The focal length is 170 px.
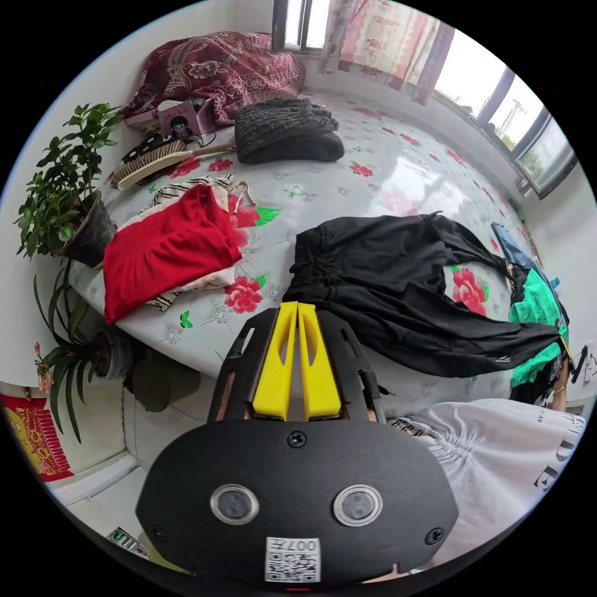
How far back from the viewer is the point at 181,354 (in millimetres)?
242

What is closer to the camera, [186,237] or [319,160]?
[186,237]

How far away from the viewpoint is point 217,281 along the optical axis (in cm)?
25.6

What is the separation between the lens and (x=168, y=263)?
22.7cm

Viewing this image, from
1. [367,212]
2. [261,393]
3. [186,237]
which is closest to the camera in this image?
[261,393]

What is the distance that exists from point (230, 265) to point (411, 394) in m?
0.392

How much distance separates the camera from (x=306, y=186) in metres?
0.347

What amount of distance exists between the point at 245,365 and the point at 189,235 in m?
0.257

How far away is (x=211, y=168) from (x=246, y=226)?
254 mm

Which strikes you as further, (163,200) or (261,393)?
(163,200)

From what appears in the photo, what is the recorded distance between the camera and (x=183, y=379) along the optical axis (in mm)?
640

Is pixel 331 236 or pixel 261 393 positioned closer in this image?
pixel 261 393

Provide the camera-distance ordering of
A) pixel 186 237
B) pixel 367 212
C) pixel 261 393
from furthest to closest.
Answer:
1. pixel 367 212
2. pixel 186 237
3. pixel 261 393

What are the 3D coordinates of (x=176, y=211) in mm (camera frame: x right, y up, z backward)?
(-218, 161, -237)

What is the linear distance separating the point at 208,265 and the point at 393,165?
619 mm

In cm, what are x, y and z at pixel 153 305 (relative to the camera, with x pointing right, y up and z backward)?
(-26.0, -0.5, -24.5)

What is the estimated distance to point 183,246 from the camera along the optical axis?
232 millimetres

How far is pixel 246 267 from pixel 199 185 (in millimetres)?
177

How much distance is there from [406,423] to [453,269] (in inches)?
14.43

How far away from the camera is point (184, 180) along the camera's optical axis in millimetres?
331

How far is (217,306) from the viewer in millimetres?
263

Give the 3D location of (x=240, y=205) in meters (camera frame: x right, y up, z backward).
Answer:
(-0.123, 0.200, -0.317)

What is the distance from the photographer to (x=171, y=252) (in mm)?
225
